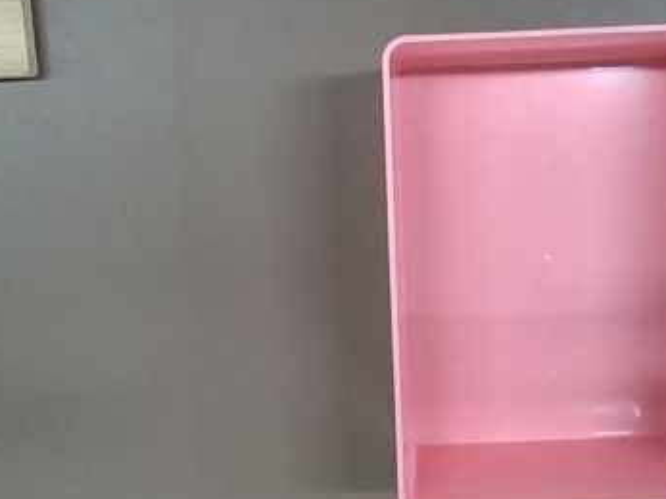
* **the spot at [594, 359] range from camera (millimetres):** 579
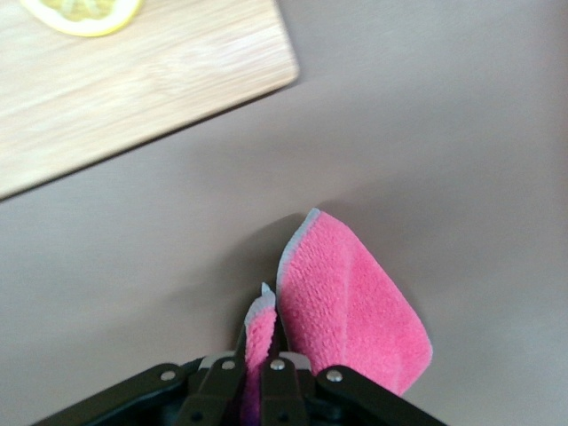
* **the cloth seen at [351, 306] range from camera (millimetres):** 184
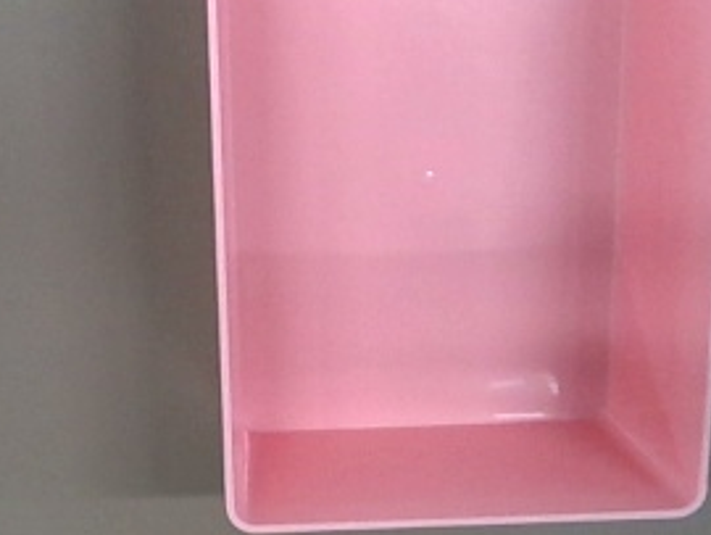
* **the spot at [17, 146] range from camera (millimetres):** 548
